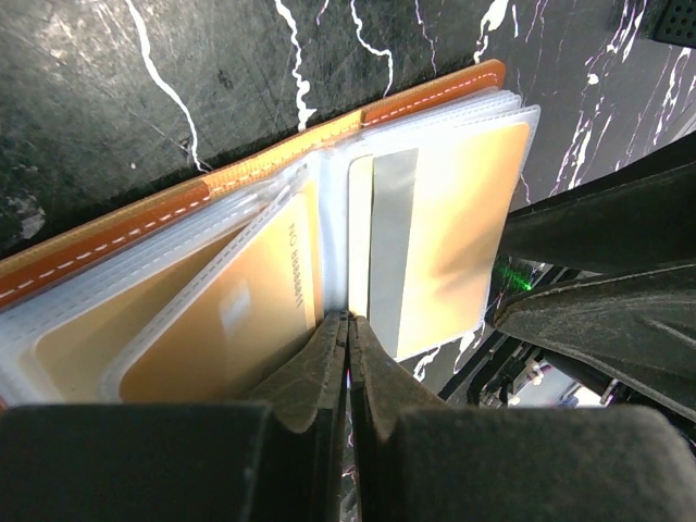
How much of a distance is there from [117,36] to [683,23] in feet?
0.894

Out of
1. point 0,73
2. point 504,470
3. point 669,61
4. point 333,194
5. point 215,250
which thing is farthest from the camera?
point 669,61

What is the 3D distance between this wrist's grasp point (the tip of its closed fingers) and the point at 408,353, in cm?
3.4

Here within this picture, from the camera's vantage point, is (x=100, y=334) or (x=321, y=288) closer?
(x=100, y=334)

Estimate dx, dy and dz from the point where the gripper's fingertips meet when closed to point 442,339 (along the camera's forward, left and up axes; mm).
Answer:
(27, -36, -10)

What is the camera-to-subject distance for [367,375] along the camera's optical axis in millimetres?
92

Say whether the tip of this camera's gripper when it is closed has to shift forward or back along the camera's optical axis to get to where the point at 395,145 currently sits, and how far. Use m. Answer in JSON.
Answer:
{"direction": "back", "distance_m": 0.036}

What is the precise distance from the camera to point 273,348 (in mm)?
109

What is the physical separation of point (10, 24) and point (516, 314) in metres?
0.124

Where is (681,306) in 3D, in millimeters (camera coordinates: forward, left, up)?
(116, -84, -11)

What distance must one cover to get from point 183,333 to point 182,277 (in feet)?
0.034

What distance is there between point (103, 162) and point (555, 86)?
0.568 ft

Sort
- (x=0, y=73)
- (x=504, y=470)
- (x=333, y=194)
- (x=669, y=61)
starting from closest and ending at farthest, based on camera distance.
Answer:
1. (x=504, y=470)
2. (x=0, y=73)
3. (x=333, y=194)
4. (x=669, y=61)

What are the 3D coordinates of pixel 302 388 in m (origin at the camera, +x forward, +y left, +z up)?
(0.085, 0.008, -0.023)

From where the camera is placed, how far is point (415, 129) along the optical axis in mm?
116

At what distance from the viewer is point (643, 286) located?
0.117 metres

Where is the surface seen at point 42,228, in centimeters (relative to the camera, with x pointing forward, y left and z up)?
(7.7, 5.0, 0.5)

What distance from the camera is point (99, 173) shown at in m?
0.079

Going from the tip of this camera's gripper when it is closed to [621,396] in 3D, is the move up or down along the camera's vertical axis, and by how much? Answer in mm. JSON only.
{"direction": "down", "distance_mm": 74}

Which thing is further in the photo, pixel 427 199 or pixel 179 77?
pixel 427 199

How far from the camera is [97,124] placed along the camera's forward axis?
0.248 feet

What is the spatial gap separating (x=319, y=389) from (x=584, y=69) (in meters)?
0.190

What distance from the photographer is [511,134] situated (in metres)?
0.128

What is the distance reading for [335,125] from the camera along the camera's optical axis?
110mm

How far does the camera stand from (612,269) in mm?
160
